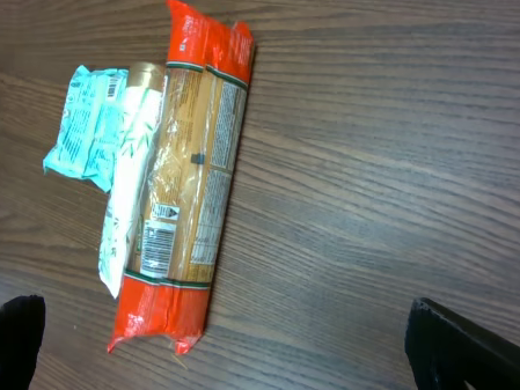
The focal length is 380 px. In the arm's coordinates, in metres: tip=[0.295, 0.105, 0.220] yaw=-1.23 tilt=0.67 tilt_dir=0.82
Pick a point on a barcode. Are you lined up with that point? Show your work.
Barcode: pixel (159, 242)
Where the gripper would land if lowered straight down: (320, 263)
Offset right in the image ≈ -0.122 m
Offset up in the image ≈ 0.017 m
Image right, in the arm's axes = (cos(yaw), sin(yaw)) = (cos(-1.23), sin(-1.23)) = (0.334, -0.942)
Image up, in the arm's axes = (-sin(yaw), cos(yaw)) = (0.942, 0.334)
Move = offset right · image right + offset up · image up = -0.122 · (0.334, -0.942) + 0.017 · (0.942, 0.334) = (-0.025, 0.121) m
New position = tip + move = (0.295, 0.105) + (-0.025, 0.121) = (0.270, 0.226) m
Distance to move = √((-0.025)² + 0.121²) = 0.124 m
Lined up (within 0.02 m)? 0.124 ≥ 0.02, so no
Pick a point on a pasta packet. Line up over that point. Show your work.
Pasta packet: pixel (191, 193)
Where the gripper would land if lowered straight down: (320, 263)
Offset right in the image ≈ -0.099 m
Offset up in the image ≈ 0.058 m
Image right, in the arm's axes = (cos(yaw), sin(yaw)) = (cos(-1.23), sin(-1.23)) = (0.334, -0.942)
Image up, in the arm's axes = (-sin(yaw), cos(yaw)) = (0.942, 0.334)
Move = offset right · image right + offset up · image up = -0.099 · (0.334, -0.942) + 0.058 · (0.942, 0.334) = (0.022, 0.113) m
New position = tip + move = (0.295, 0.105) + (0.022, 0.113) = (0.317, 0.218) m
Distance to move = √(0.022² + 0.113²) = 0.115 m
Lined up before moving (within 0.02 m)? 0.115 ≥ 0.02, so no
